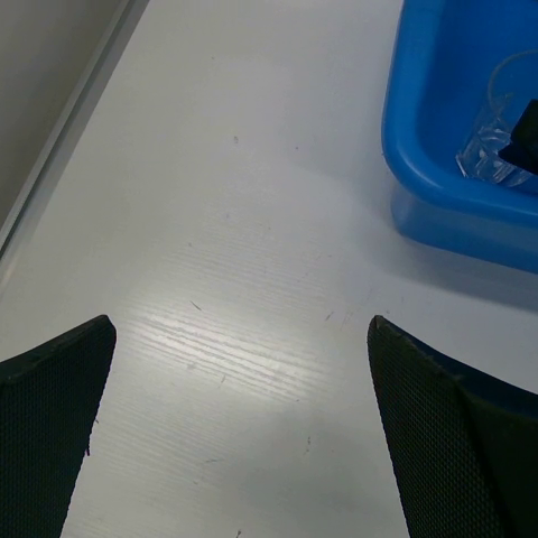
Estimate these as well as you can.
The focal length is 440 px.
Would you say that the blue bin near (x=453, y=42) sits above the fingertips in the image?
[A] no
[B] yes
B

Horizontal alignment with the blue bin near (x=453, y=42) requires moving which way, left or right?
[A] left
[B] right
B

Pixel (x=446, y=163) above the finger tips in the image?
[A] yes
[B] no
A

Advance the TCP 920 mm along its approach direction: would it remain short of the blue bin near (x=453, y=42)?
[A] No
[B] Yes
A

